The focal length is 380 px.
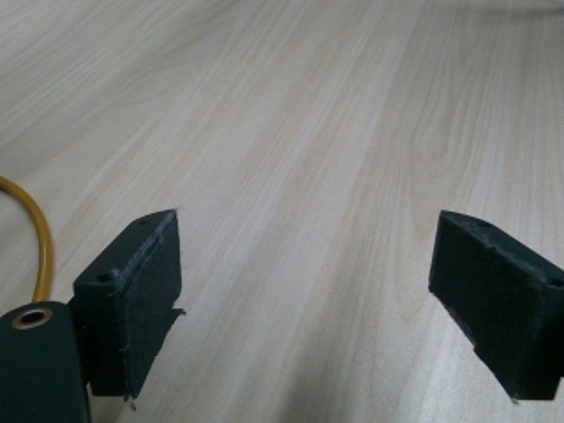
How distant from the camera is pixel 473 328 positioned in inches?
3.31

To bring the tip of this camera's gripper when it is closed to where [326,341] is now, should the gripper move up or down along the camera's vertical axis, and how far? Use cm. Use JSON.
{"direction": "down", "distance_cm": 4.2}

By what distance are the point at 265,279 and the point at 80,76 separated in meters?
0.19

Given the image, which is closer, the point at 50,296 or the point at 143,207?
the point at 50,296

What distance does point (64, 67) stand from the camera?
250mm

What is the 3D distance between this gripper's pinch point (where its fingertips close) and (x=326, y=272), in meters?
0.06

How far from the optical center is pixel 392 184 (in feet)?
0.64

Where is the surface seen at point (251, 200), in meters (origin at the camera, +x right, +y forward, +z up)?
(-0.015, 0.186, 0.006)

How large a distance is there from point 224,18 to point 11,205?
0.662 ft

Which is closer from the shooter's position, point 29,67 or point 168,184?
point 168,184

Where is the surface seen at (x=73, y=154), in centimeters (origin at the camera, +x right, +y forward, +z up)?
(-11.3, 20.3, 3.1)

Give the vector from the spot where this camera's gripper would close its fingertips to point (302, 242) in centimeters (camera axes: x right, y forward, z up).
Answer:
(0.2, 5.9, -0.6)

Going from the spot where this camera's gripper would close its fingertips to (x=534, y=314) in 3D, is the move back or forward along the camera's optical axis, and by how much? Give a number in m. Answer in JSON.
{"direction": "back", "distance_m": 0.046}

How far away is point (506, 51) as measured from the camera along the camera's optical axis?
270mm

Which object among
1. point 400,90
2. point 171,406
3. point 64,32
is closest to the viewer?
point 171,406

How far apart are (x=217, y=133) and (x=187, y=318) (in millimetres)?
107

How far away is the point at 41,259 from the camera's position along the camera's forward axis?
6.28 inches

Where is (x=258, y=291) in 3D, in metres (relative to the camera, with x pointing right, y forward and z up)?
(-0.010, 0.158, -0.033)

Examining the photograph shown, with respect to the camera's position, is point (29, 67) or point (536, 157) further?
point (29, 67)

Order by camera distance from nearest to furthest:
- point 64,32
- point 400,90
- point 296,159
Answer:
point 296,159 < point 400,90 < point 64,32

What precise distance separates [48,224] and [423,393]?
0.572 ft

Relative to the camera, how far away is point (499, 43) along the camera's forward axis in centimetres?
27.6

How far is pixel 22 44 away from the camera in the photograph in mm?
266

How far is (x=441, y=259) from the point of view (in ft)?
0.31

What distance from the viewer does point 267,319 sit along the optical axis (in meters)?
0.15

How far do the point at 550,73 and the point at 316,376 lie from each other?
0.25 metres

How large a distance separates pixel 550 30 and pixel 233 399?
1.098 ft
